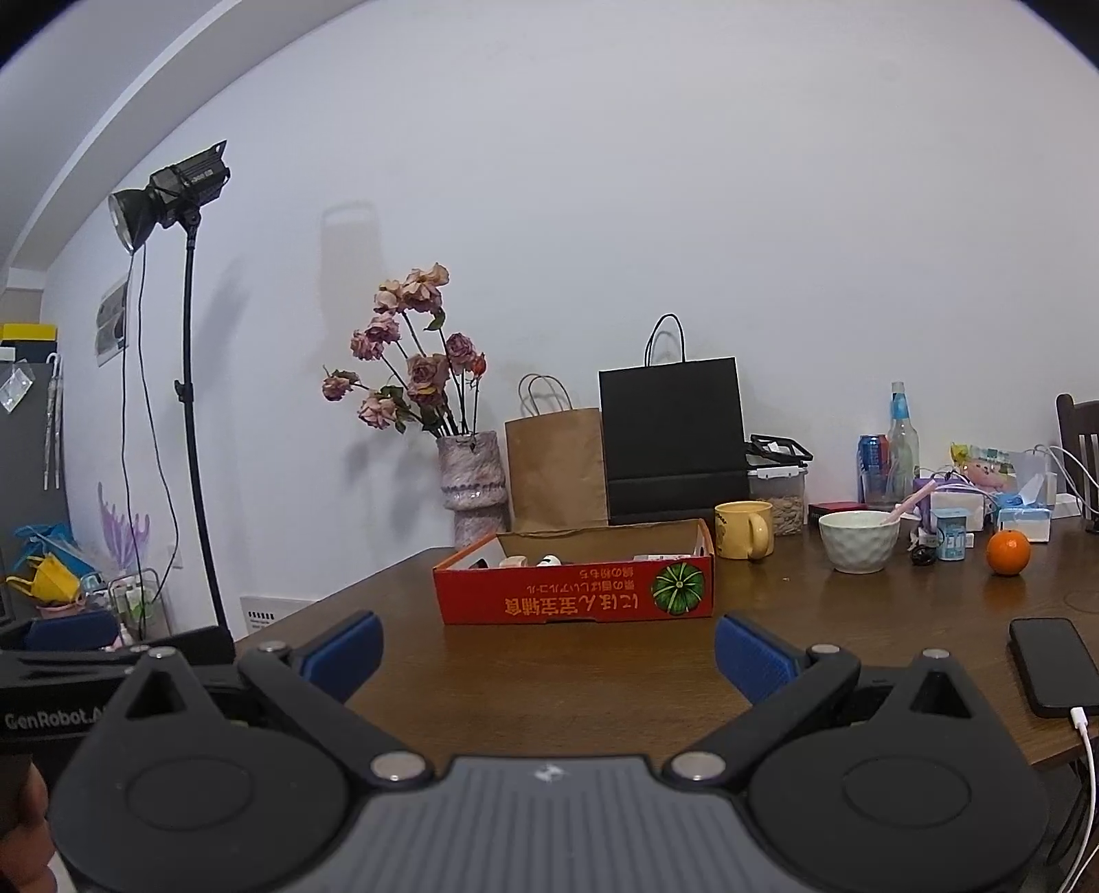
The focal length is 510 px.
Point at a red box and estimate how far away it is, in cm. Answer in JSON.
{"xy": [601, 584], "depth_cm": 56.5}
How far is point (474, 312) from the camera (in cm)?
107.9
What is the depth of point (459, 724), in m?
0.373
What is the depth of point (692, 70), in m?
0.852
